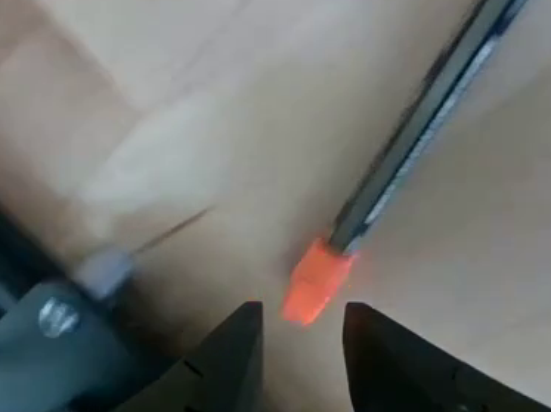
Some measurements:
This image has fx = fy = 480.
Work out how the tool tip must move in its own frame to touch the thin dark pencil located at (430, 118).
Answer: 2.5 centimetres to the right, 4.7 centimetres up and 0.3 centimetres forward.
